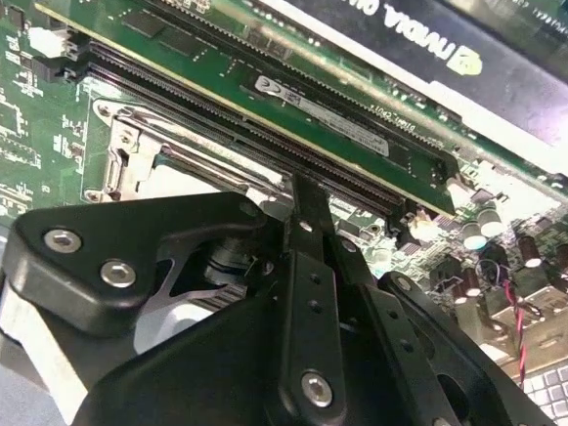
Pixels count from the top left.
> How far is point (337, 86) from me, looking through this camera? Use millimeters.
I'd say 135 millimeters.
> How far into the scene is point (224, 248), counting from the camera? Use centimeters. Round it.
About 12 centimeters from the camera.
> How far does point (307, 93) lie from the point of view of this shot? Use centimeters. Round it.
I'd estimate 13 centimeters.
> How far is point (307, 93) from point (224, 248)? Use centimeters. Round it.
They're about 6 centimeters apart.
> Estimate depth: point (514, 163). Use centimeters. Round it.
The camera is 6 centimeters from point (514, 163).
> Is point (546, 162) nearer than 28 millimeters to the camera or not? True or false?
False
